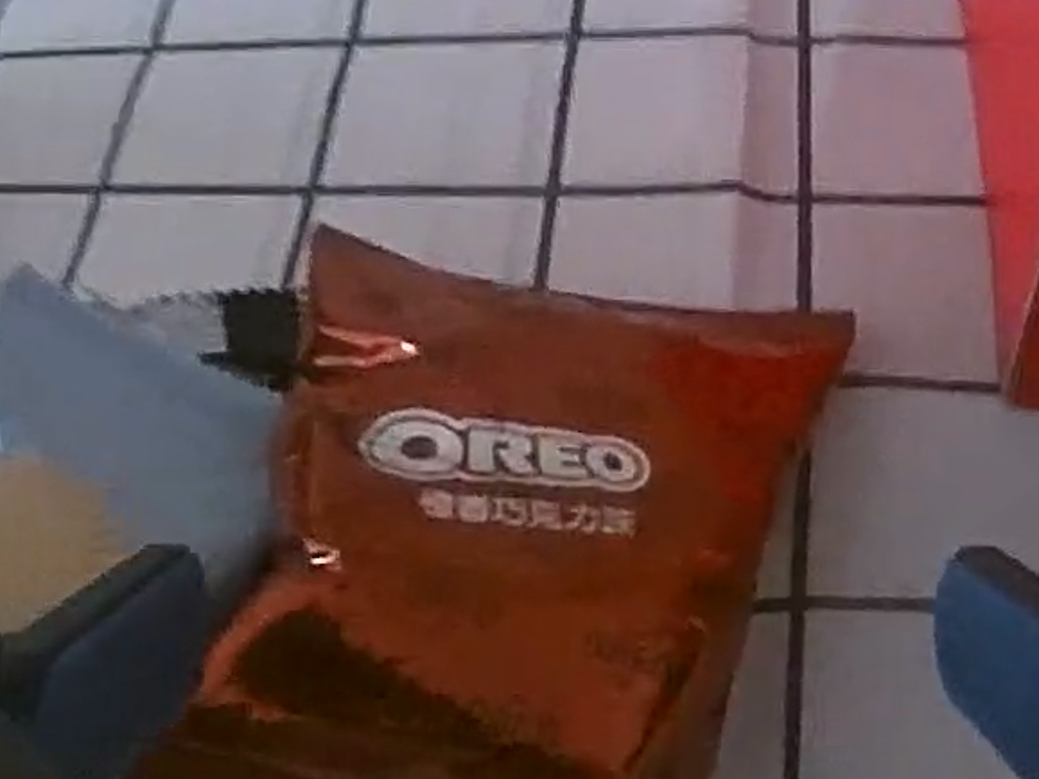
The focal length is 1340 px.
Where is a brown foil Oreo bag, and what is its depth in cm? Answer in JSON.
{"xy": [481, 663], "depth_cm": 16.0}
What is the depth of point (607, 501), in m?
0.178
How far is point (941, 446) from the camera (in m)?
0.207
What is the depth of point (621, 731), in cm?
15.7
